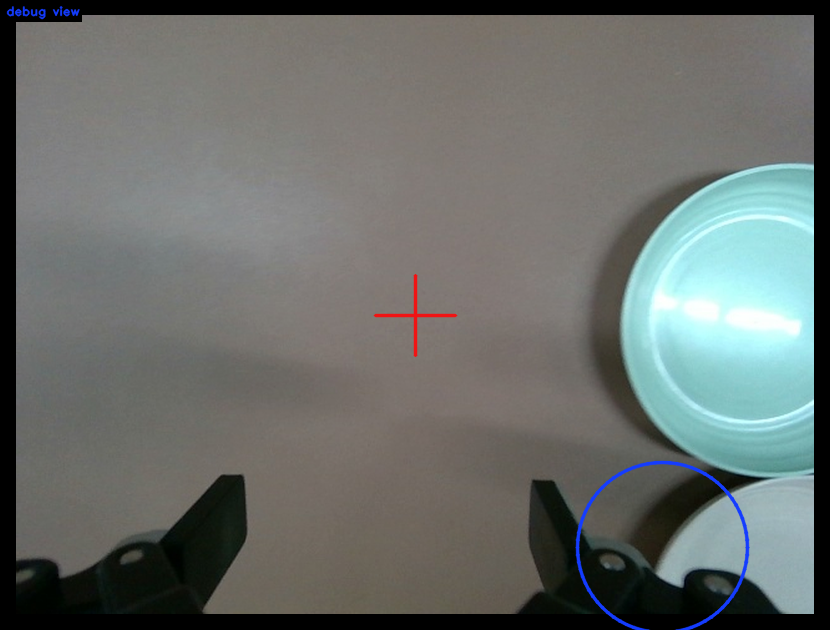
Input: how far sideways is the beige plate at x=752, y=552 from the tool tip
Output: Right: 24.1 cm
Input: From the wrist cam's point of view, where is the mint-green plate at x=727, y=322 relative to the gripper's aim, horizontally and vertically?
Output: Right: 21.7 cm, up: 4.6 cm
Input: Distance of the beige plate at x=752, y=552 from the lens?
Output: 33.2 cm
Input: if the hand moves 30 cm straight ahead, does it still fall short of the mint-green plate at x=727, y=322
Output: No
